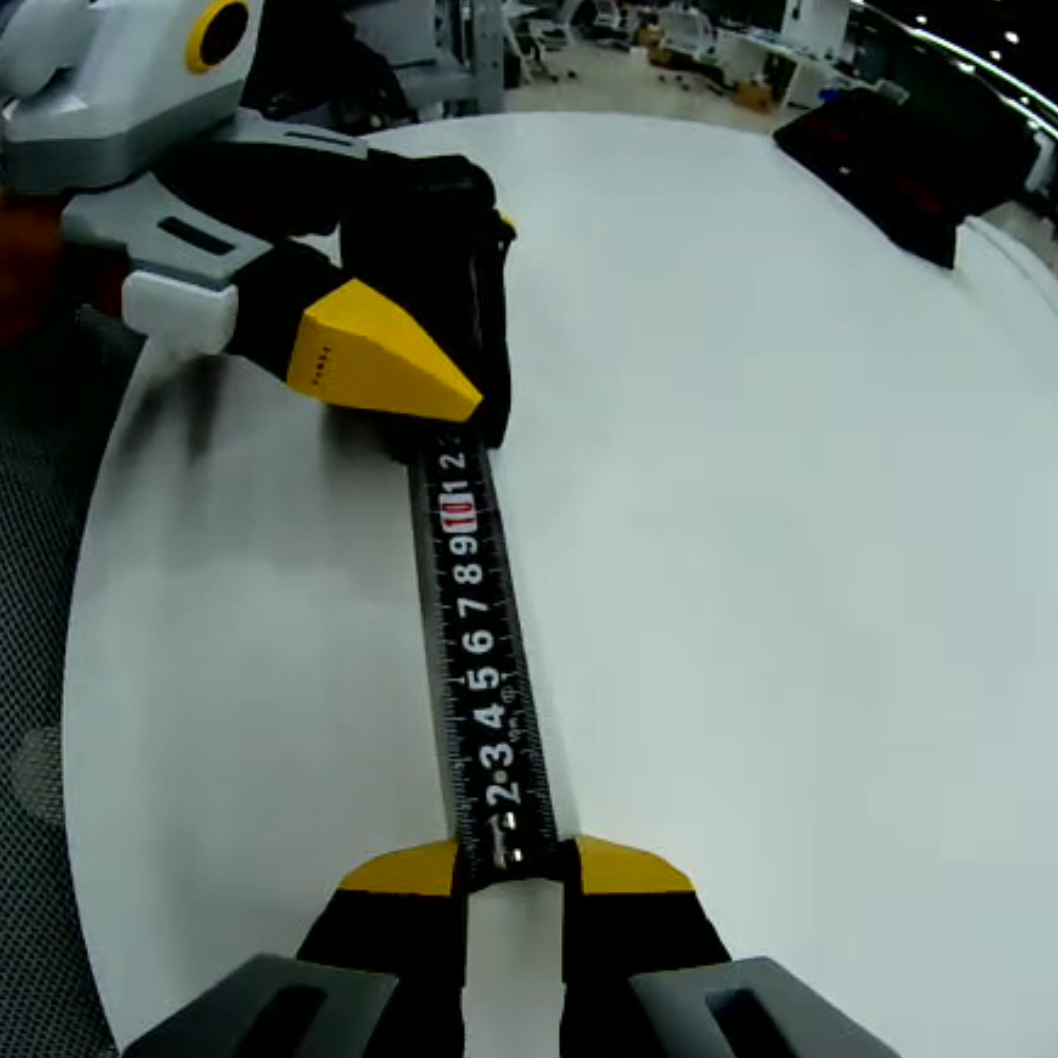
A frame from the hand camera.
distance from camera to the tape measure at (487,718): 11.6 centimeters
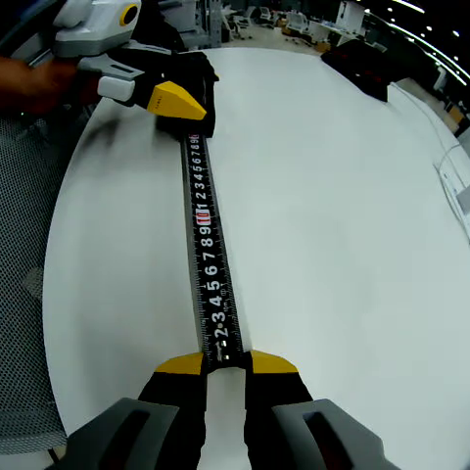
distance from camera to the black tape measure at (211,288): 11.9 centimeters
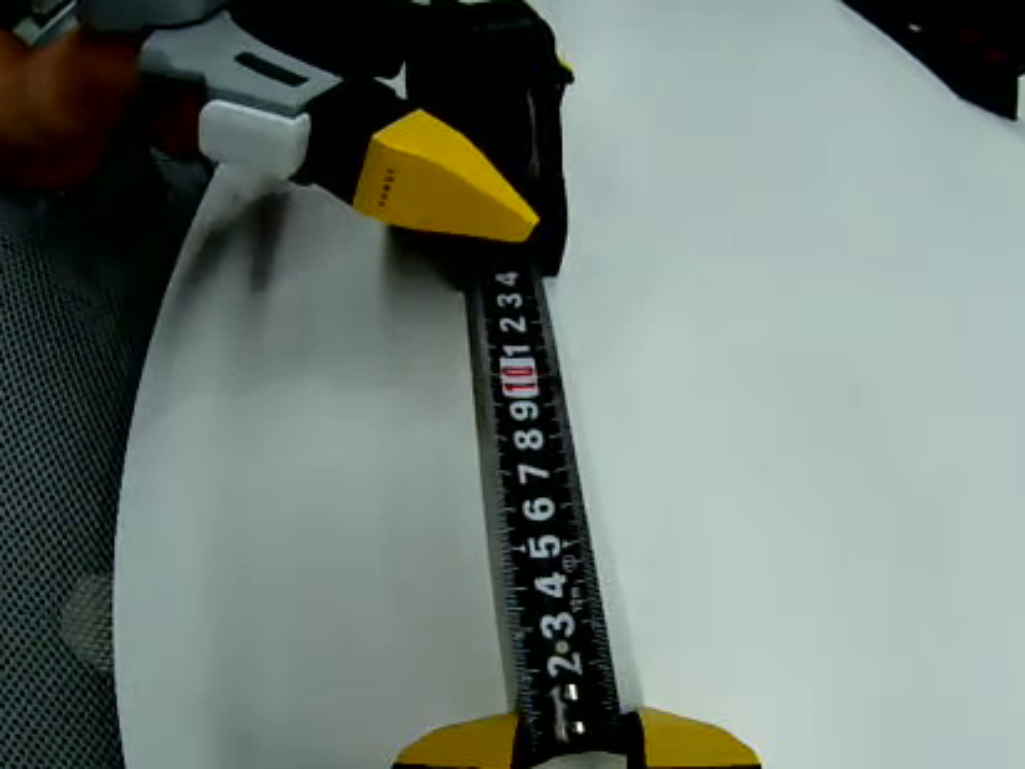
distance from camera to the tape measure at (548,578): 11.7 centimeters
